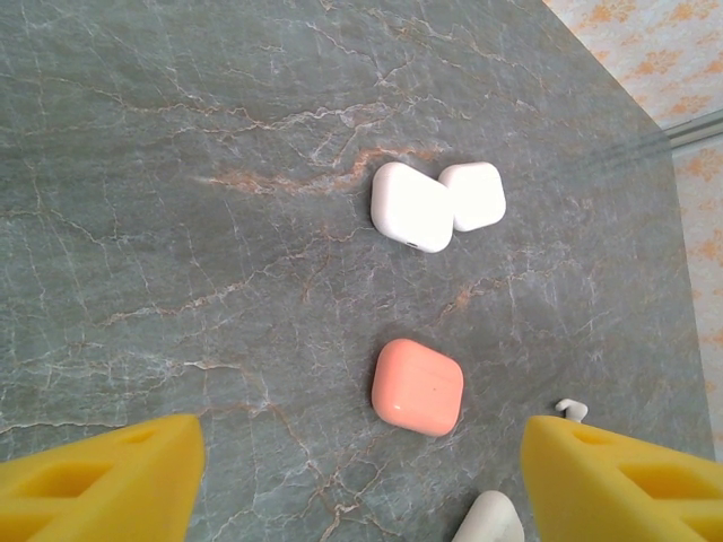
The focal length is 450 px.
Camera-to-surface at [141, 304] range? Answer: 17.0 cm.
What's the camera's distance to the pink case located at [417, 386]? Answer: 23.0 cm.
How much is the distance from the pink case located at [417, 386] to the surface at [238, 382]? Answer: 9.2 cm.
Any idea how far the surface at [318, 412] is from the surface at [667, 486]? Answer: 16.2 cm.
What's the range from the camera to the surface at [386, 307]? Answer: 25.3 cm.
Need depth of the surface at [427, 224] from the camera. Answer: 25.7 cm.
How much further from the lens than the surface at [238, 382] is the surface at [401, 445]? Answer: 5.3 cm.
